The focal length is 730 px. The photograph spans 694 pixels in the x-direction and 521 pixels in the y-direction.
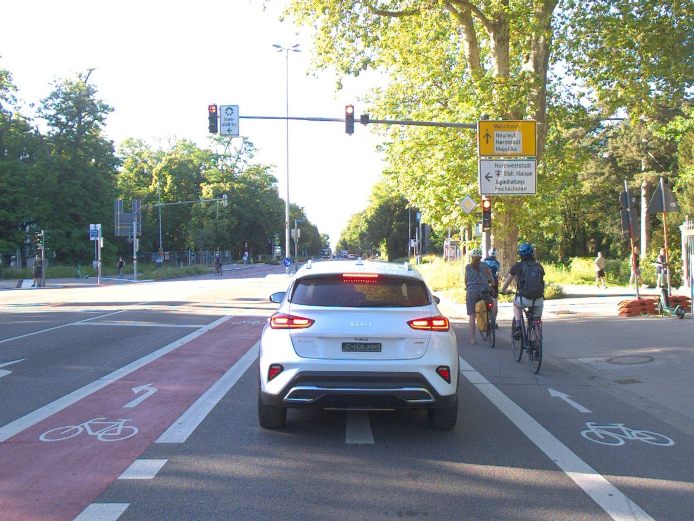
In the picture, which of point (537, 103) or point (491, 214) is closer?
point (537, 103)

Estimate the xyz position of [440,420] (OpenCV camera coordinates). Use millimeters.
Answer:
(835, 1357, 6532)

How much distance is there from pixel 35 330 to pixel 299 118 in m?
10.3

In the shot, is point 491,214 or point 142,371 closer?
point 142,371

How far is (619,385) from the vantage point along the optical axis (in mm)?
9188

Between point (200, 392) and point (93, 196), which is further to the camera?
point (93, 196)

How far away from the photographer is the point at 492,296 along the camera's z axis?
44.2 feet

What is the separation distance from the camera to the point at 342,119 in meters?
22.6

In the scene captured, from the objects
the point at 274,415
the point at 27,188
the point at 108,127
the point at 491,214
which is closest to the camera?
the point at 274,415

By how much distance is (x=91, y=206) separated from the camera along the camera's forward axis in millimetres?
64767

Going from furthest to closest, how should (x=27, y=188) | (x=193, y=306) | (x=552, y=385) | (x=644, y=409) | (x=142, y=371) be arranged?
1. (x=27, y=188)
2. (x=193, y=306)
3. (x=142, y=371)
4. (x=552, y=385)
5. (x=644, y=409)

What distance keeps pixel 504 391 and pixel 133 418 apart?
422cm

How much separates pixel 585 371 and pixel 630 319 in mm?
6491

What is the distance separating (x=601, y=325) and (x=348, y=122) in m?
10.3

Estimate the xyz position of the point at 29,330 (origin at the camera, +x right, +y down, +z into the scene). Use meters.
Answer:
(-6.55, 1.38, 15.44)

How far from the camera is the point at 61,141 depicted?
203 ft

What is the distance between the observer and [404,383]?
6056 mm

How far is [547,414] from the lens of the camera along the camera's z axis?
7.42 m

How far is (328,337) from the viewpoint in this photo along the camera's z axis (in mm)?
6108

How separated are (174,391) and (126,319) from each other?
32.3 ft

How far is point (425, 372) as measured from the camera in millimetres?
6015

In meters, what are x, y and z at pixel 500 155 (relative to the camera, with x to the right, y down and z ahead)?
(4.66, -3.03, 22.16)

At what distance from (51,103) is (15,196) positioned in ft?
29.7
